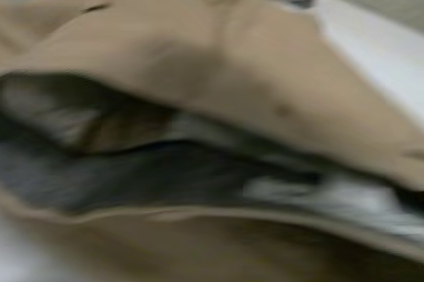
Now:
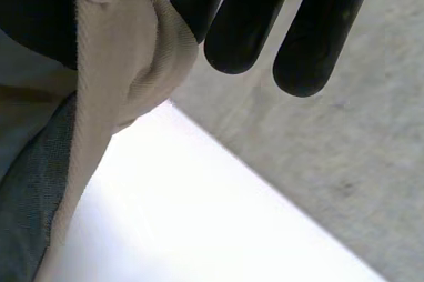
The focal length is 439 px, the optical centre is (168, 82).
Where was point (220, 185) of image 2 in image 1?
out of view
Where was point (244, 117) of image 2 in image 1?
out of view
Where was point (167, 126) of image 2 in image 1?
[416, 44]
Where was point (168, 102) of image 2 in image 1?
[399, 24]
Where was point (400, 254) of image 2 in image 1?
out of view
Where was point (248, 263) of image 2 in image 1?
out of view
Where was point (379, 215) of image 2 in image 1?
out of view
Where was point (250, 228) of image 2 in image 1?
out of view
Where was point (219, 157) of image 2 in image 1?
out of view
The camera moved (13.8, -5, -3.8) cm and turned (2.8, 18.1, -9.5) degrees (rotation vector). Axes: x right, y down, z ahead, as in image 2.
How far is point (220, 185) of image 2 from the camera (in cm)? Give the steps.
Same point in image 1: out of view, so can't triangulate
Estimated depth ~ 61.0 cm
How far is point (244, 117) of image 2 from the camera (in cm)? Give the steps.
Same point in image 1: out of view, so can't triangulate
Estimated depth ~ 72.6 cm
